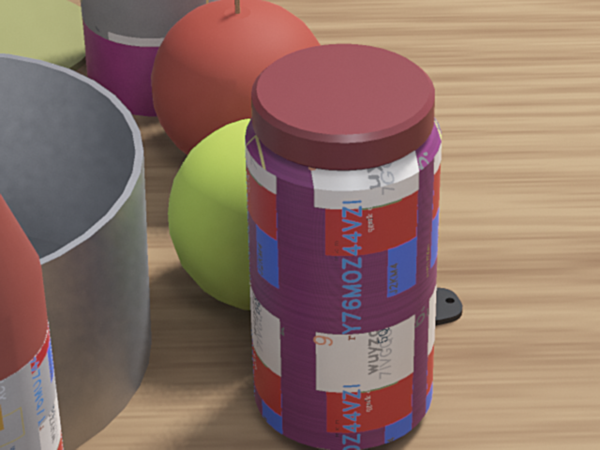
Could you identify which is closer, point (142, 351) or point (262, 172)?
point (262, 172)

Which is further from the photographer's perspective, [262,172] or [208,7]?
[208,7]

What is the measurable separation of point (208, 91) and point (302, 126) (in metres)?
0.20

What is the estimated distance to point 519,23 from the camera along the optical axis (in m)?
0.99

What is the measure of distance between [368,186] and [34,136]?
21.0 centimetres

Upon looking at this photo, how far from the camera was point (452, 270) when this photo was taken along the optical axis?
82.0 centimetres

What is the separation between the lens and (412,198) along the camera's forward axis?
66.1 centimetres

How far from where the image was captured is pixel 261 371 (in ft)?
2.37

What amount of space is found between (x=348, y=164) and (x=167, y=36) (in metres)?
0.24

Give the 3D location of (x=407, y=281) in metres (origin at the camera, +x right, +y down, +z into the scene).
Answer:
(0.039, 0.021, 0.682)

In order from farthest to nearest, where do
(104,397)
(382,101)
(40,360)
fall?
(104,397) > (382,101) > (40,360)

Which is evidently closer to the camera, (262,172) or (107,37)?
(262,172)

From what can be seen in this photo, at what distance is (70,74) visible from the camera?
0.78 metres

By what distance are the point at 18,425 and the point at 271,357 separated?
0.441 feet

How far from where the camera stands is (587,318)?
2.598ft

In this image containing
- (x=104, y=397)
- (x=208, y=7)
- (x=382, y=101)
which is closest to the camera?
(x=382, y=101)

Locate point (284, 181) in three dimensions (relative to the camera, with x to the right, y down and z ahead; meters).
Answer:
(-0.005, -0.015, 0.654)

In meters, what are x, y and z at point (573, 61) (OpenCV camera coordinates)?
(0.140, -0.084, 0.962)

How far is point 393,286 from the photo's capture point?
2.226ft

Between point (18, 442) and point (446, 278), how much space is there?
265 millimetres

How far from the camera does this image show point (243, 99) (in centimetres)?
83.5

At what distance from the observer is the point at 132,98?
921mm

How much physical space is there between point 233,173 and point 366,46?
0.313 feet
